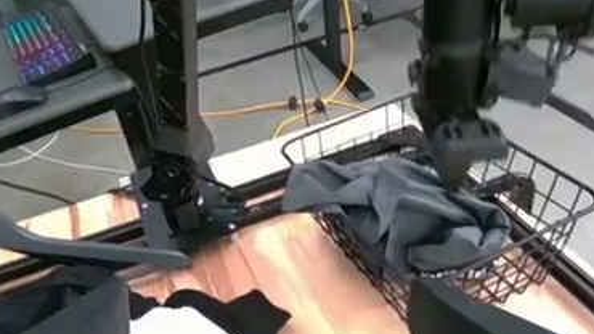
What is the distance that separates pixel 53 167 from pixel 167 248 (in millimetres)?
2135

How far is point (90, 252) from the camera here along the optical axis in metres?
0.634

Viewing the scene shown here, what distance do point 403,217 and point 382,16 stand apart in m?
3.031

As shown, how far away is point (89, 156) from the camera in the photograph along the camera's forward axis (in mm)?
2582

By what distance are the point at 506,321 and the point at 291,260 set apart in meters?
0.603

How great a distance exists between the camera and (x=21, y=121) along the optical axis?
97.3 centimetres

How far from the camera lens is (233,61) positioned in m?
3.228

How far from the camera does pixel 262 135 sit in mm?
2522

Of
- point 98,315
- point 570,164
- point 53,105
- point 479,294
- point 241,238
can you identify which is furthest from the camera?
point 570,164

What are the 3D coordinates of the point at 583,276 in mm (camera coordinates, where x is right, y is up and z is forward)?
(309, -122, 600)

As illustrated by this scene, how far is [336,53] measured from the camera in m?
2.896

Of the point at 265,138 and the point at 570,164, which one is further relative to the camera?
the point at 265,138

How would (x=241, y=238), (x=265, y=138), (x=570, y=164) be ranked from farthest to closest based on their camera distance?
(x=265, y=138), (x=570, y=164), (x=241, y=238)

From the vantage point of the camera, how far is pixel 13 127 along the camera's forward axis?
961 mm

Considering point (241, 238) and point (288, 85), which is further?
point (288, 85)

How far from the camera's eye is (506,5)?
0.450 m

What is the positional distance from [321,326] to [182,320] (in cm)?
16.0

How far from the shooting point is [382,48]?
10.197 ft

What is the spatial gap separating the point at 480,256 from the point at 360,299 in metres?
0.143

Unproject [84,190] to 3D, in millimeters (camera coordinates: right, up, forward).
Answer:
(-1006, -107, 2349)

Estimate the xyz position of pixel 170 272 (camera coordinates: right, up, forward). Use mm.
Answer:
(-172, -143, 683)

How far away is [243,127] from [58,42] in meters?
1.465

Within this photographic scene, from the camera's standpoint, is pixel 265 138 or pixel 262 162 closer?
pixel 262 162
